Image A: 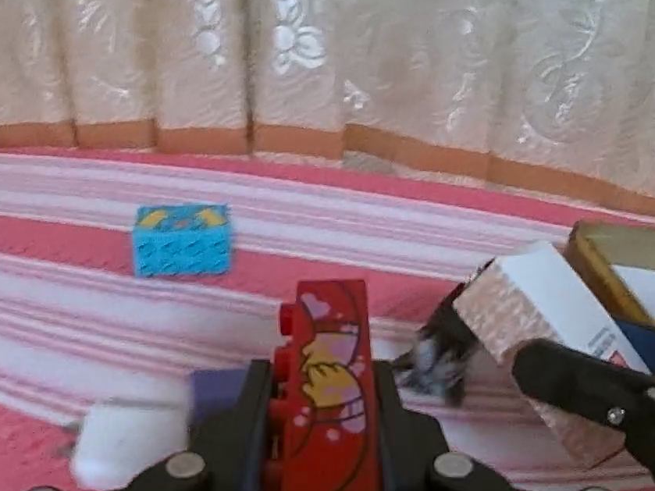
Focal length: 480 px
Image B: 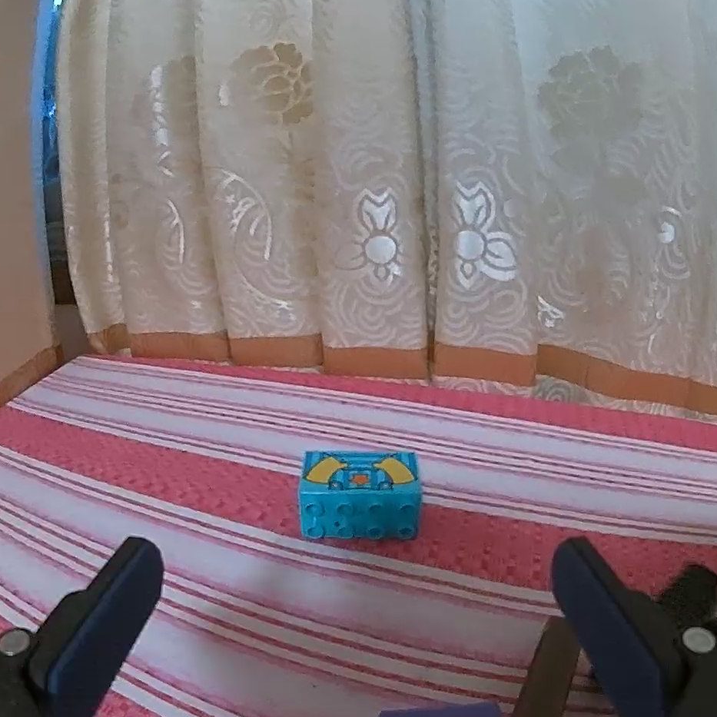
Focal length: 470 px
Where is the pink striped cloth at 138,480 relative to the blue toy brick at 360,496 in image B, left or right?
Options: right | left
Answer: left
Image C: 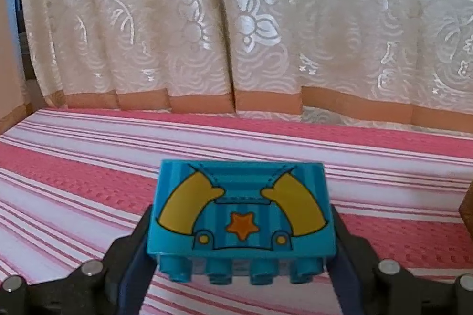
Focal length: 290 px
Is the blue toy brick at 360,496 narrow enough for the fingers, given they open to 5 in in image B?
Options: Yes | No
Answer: Yes
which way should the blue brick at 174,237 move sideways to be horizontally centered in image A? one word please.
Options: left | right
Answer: right
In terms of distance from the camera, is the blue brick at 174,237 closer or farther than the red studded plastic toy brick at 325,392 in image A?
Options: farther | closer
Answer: farther
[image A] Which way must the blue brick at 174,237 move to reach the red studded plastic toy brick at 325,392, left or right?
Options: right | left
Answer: right
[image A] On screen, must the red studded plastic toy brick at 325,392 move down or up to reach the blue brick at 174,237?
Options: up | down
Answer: up
